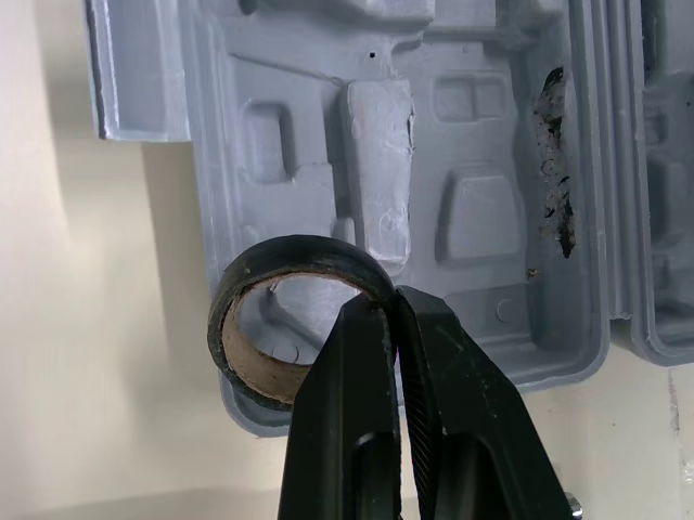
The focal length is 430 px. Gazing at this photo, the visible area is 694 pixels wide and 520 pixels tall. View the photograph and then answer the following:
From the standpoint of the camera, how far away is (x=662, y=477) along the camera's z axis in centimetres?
16.0

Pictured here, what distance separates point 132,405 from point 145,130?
0.07 metres

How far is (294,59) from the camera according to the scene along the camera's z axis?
120 mm

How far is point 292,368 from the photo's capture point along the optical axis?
0.10 metres

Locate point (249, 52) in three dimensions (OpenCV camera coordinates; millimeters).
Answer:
(-27, -58, 116)

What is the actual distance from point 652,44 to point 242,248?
14.8 centimetres

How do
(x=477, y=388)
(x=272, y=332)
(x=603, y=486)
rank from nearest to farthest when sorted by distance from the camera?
(x=477, y=388) < (x=272, y=332) < (x=603, y=486)

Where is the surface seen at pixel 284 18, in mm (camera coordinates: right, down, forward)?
(-18, -69, 118)

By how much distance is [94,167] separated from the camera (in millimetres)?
114

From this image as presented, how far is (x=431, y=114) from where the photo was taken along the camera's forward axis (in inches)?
5.13

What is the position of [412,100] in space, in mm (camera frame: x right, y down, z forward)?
(19, -48, 123)

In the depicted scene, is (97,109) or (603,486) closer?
(97,109)

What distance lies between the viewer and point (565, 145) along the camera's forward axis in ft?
0.44

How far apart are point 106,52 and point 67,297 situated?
6.4 cm

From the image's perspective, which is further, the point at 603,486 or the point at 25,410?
the point at 603,486

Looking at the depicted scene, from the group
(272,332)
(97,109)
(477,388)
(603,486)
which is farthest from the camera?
(603,486)

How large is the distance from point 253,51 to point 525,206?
96 mm

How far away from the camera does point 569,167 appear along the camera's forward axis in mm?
134

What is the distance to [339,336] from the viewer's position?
75 mm

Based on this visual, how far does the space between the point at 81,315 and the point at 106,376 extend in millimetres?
18

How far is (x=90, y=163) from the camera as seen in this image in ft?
0.37

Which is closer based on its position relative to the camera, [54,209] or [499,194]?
[54,209]

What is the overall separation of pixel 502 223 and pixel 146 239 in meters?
0.11
